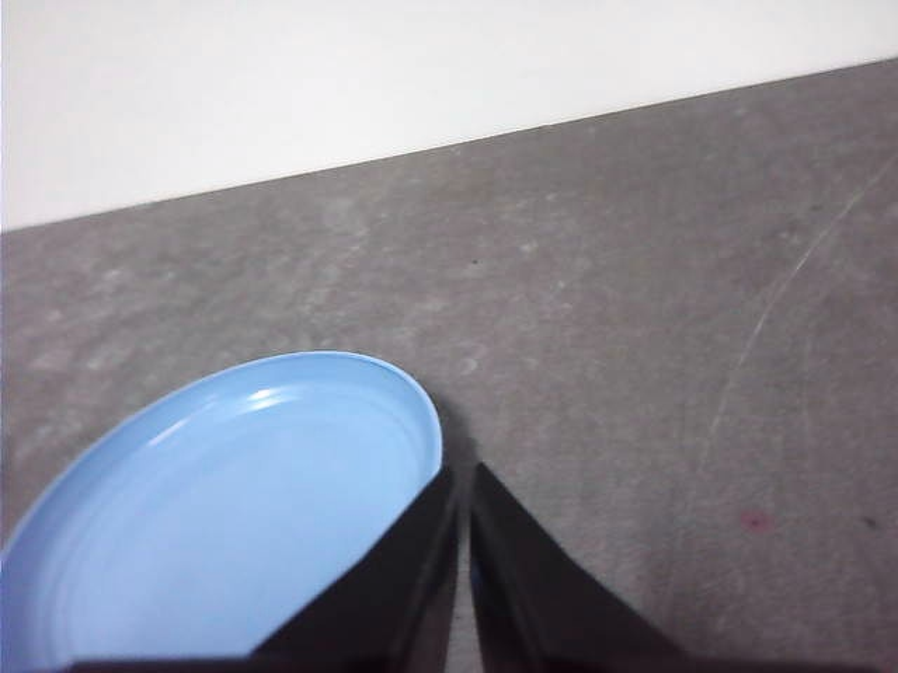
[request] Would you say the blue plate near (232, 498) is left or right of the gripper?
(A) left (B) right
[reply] A
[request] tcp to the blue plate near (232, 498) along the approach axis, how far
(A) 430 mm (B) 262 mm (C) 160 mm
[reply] C
